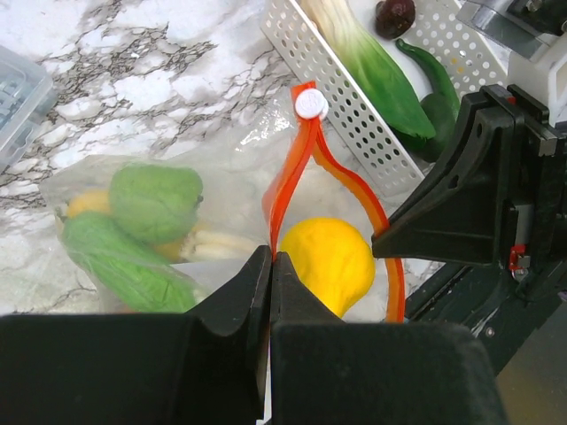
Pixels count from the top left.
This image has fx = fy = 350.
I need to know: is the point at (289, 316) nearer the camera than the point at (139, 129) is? yep
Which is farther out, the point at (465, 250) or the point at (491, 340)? the point at (491, 340)
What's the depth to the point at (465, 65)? 453 mm
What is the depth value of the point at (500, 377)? 436 mm
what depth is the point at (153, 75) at 373 mm
